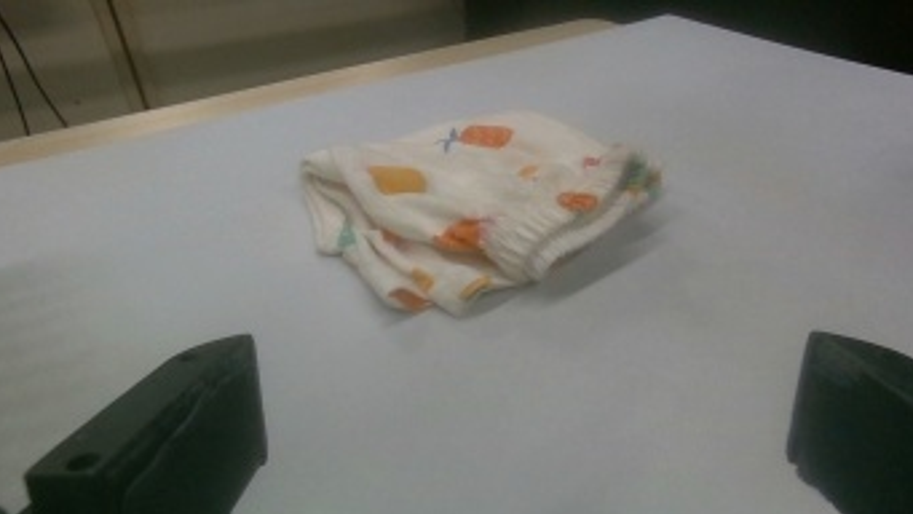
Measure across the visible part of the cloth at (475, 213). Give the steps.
Actual span ≈ 15.7 cm
Endpoints: (316, 248), (657, 175)
Span in the image = √((657 - 316)² + (248 - 175)²) = 349 px
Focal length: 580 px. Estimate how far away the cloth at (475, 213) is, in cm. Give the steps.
Distance = focal length · actual span / span in the image = 580 · 15.7 / 349 = 26.1 cm
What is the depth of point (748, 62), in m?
0.477
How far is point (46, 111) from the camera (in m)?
1.141
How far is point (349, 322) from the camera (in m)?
0.227
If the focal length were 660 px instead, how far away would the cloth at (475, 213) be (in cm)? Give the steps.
Distance = focal length · actual span / span in the image = 660 · 15.7 / 349 = 29.7 cm
